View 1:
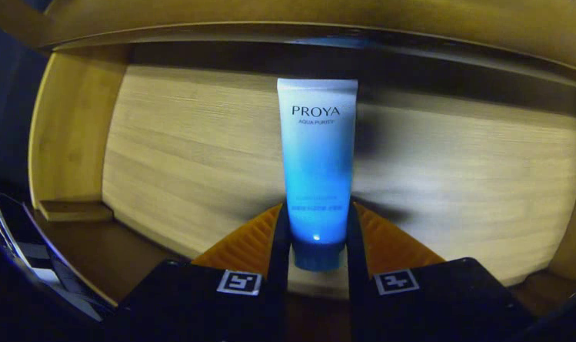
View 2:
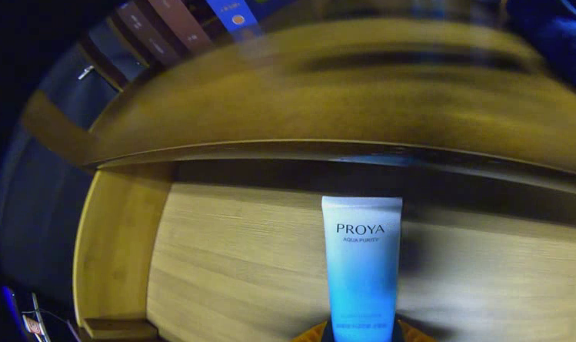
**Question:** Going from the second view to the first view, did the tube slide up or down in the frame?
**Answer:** up

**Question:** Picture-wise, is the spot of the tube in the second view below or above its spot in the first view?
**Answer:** below

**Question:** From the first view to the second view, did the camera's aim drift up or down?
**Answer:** up

